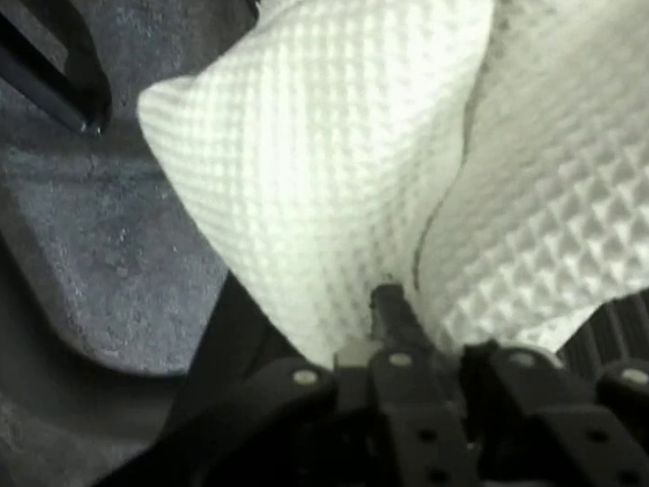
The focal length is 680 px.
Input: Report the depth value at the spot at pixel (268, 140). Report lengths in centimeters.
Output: 16.8 cm
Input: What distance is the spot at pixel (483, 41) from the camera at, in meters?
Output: 0.157 m
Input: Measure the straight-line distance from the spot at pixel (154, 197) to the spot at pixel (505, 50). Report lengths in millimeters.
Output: 905 mm
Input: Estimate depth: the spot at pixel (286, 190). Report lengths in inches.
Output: 6.6 in
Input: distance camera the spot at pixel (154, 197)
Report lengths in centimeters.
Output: 101.0 cm
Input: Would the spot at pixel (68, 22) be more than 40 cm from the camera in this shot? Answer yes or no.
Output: yes
